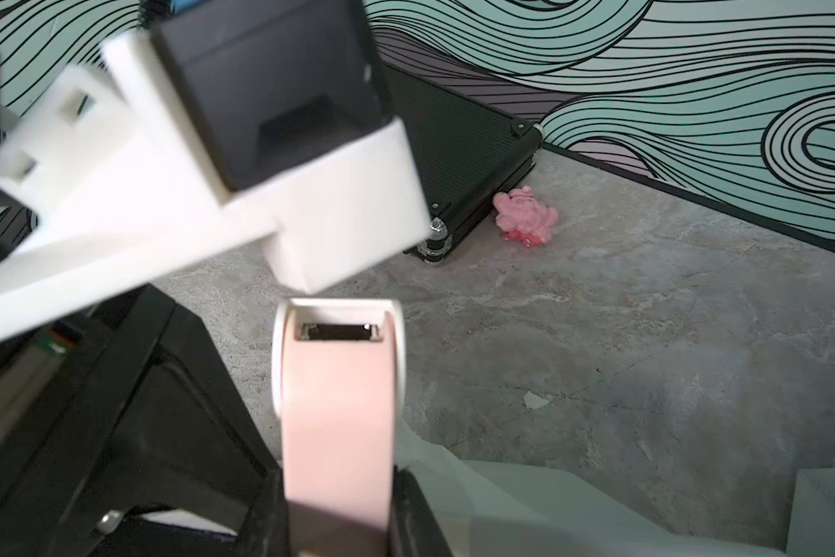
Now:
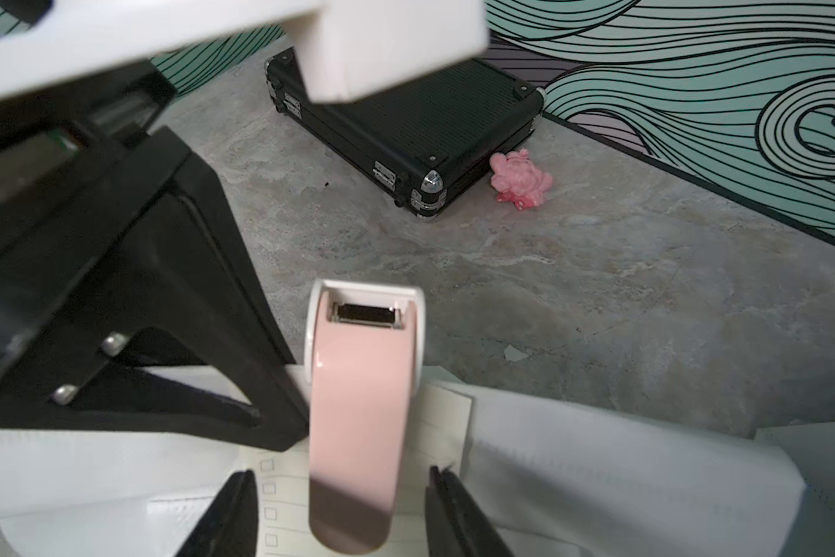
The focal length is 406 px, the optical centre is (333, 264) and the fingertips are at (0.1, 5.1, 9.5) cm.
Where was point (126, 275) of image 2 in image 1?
[117, 466]
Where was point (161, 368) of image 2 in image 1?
[157, 514]
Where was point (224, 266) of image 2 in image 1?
[212, 416]
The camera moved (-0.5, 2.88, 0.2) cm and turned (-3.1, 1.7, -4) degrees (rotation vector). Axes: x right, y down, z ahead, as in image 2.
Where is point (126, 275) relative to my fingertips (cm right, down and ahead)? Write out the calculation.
Match in image 1: (117, 466)
Lens distortion: small
Without the rotation = (117, 466) rotated by (3.1, -1.7, 4) degrees = (94, 427)
Disparity in y = 427 − 275 = 152 px
Pixels from centre = 427 − 264 = 163 px
Depth = (focal length × move down − pixels from centre × move ahead) / disparity = (406 × 2.88 − 163 × 0.2) / 152 = (1169.28 − 32.6) / 152 = 1136.68 / 152 = 7.5 cm
Right of the camera = (x − centre x) × depth / focal length = (126 − 333) × 7.5 / 406 = -3.8 cm
Down from the camera = (y − centre y) × depth / focal length = (275 − 264) × 7.5 / 406 = 0.2 cm
From the fingertips = (right, down, depth) − fingertips = (-3.8, 0.2, 7.5) − (0.1, 5.1, 9.5) = (-3.9, -4.9, -2.0) cm
Between the fingers? no
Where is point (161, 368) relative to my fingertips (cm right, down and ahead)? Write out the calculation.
Match in image 1: (157, 514)
Lens distortion: small, but non-square pixels can throw off triangulation
Estimated depth ≈ 11.7 cm
Right of the camera ≈ -5.0 cm
Down from the camera ≈ 2.8 cm
From the fingertips = (right, down, depth) − fingertips = (-5.0, 2.8, 11.7) − (0.1, 5.1, 9.5) = (-5.1, -2.3, 2.2) cm
Between the fingers? no
